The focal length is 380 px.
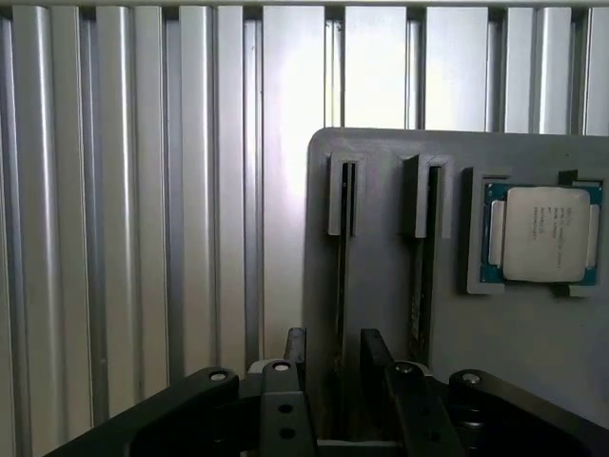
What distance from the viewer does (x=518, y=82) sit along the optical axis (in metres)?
0.183

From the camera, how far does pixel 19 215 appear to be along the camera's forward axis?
18.6cm

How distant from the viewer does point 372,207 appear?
0.587 feet

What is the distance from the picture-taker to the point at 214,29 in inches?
7.16

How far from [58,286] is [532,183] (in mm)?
239

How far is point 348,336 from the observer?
179 mm

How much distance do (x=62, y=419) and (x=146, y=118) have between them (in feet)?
0.520

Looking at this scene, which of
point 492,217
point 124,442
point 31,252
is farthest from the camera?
point 31,252

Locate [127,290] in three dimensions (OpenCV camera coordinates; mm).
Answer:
(-88, 29, 186)

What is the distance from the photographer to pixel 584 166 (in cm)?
17.7

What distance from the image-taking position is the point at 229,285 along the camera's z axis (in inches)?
7.36

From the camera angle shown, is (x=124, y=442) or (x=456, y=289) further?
(x=456, y=289)

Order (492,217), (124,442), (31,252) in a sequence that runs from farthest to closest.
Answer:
(31,252) → (492,217) → (124,442)

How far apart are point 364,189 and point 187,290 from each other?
100 mm

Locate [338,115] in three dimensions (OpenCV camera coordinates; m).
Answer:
(0.017, -0.058, 0.184)

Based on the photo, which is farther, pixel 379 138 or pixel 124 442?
pixel 379 138

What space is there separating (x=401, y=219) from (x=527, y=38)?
109 millimetres

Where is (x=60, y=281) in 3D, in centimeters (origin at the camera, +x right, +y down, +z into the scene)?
(-12.3, 2.4, 18.7)

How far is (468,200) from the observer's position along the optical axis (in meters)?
0.170

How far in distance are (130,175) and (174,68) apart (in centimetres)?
5.8

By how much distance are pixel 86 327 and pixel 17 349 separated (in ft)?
0.127

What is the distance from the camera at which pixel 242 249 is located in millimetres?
186

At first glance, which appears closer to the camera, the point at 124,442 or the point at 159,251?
the point at 124,442
